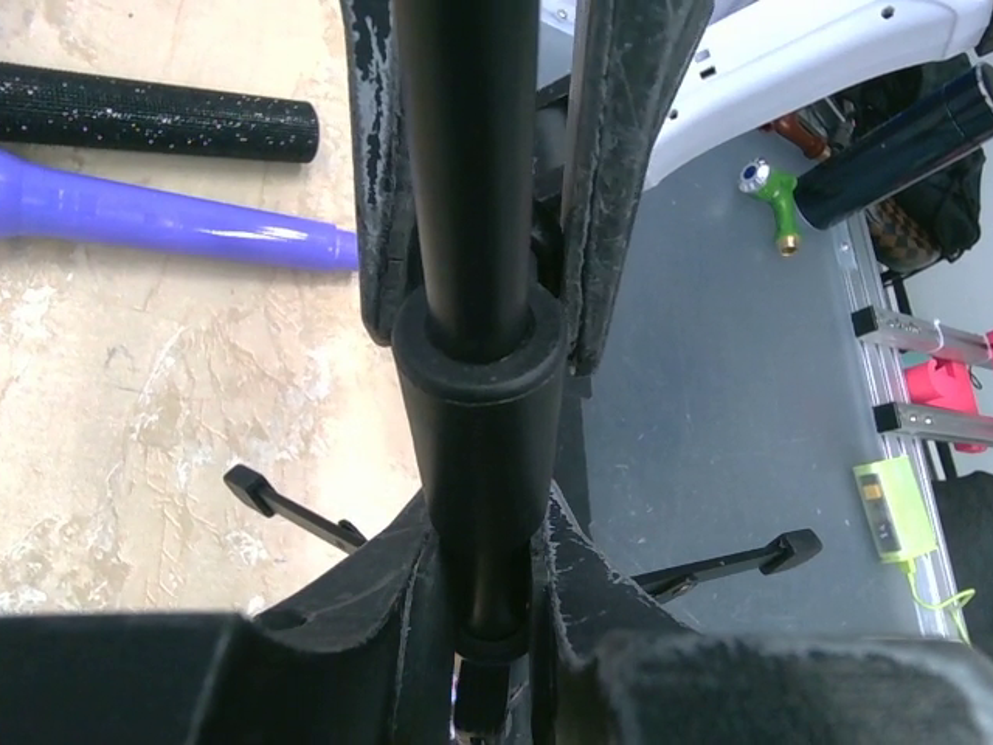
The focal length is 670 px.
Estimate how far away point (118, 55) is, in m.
0.404
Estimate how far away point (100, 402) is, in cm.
34.4
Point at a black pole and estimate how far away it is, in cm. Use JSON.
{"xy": [466, 39], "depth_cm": 4.8}
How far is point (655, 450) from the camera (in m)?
0.534
